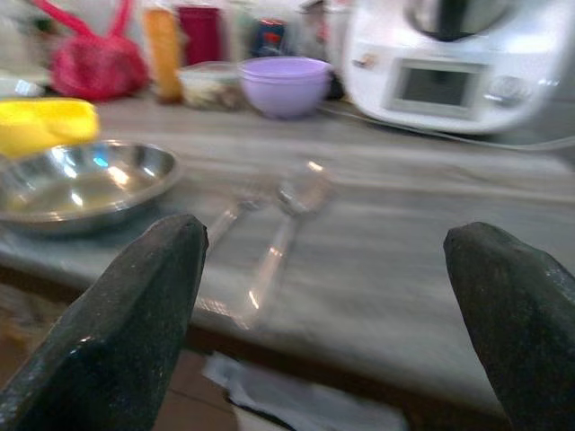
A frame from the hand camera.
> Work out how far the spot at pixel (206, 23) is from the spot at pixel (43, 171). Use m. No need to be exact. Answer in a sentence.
I'd say 0.58 metres.
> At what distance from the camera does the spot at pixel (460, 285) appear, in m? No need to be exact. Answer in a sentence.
The depth is 0.09 metres.
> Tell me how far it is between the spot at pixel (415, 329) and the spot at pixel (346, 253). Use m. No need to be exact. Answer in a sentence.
That's roughly 0.08 metres.
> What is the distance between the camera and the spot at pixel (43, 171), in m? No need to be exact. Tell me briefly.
0.35 metres from the camera.
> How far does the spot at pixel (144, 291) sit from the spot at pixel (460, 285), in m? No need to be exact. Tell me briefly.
0.08 metres
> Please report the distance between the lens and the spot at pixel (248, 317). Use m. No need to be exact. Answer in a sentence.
I'd estimate 0.22 metres.
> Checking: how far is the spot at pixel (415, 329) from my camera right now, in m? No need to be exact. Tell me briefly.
About 0.21 metres from the camera.
